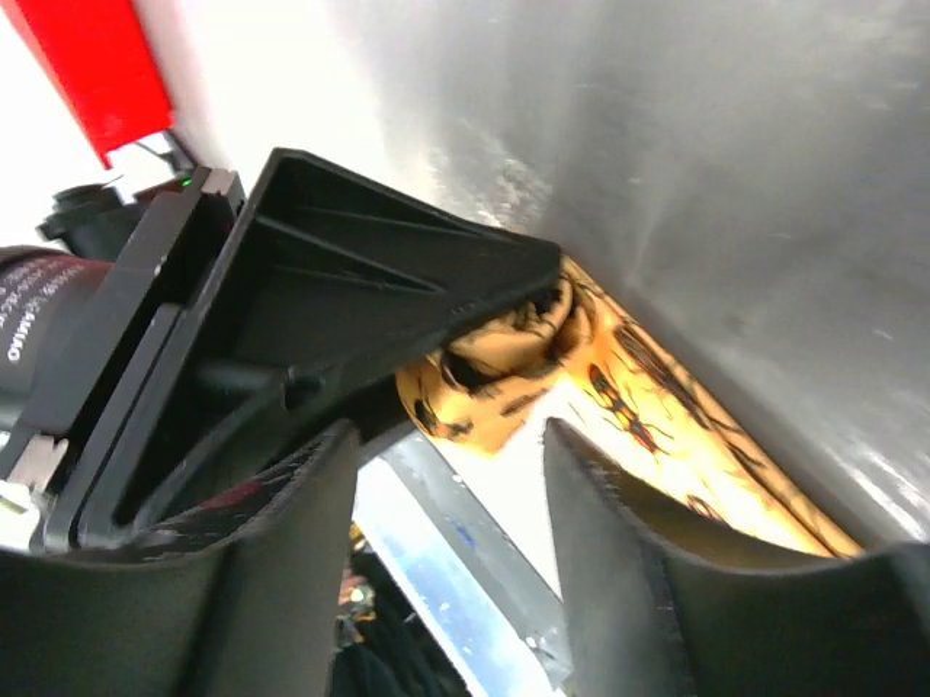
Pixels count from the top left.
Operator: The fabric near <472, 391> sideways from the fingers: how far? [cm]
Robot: Taken left-right from the claw, the fabric near <472, 391> is located 0.6 cm to the right.
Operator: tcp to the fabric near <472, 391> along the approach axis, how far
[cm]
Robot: To be level with the fabric near <472, 391>, the gripper must still advance 0.7 cm.
